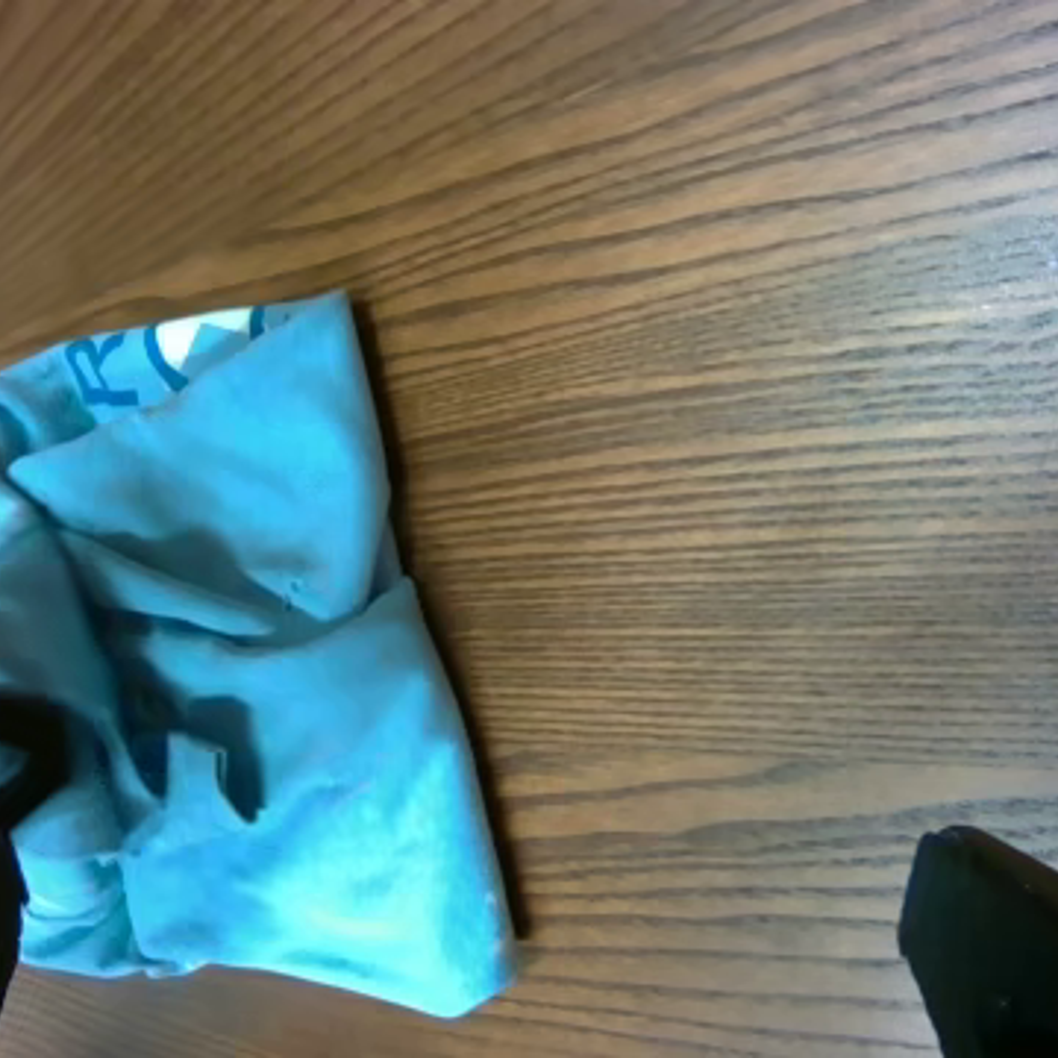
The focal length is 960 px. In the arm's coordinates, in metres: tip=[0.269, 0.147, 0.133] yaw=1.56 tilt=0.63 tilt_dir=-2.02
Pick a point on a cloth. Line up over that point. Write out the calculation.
Cloth: at (139, 559)
Where the gripper would land: (819, 591)
Error right in the picture: about -0.191 m
Error up in the picture: about -0.011 m (measured in the arm's xy plane; from this camera angle, the point appears above the landing spot)
Picture right, in the arm's axes = (cos(yaw), sin(yaw)) = (cos(1.56), sin(1.56)) = (0.011, 1.000)
Picture up, in the arm's axes = (-sin(yaw), cos(yaw)) = (-1.000, 0.011)
Move = error right * picture right + error up * picture up = -0.191 * (0.011, 1.000) + (-0.011) * (-1.000, 0.011) = (0.009, -0.191) m
Target = tip + move = (0.269, 0.147) + (0.009, -0.191) = (0.278, -0.044) m
Length of the move = sqrt(0.009^2 + (-0.191)^2) = 0.191 m
Lined up before the move (within 0.02 m)? 0.191 >= 0.02, so no
